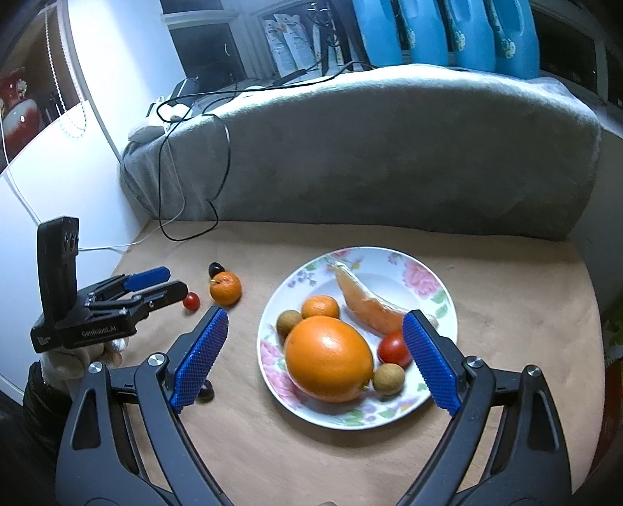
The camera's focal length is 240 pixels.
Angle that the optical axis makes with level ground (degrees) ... 44
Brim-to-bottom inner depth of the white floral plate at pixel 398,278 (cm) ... 3
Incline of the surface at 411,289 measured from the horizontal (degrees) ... 32
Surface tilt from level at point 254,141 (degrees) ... 90
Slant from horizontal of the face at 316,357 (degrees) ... 11
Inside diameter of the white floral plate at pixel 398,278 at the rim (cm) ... 17
